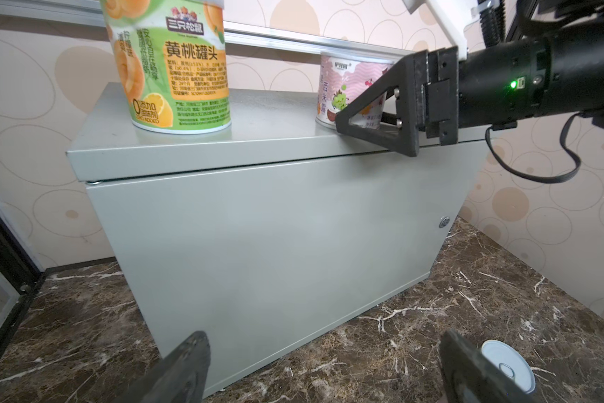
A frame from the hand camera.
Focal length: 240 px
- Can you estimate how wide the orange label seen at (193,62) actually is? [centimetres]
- approx. 4.1 centimetres
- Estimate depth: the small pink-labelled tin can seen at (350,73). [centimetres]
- approx. 22.4 centimetres
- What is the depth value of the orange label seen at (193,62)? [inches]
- approx. 6.3 inches
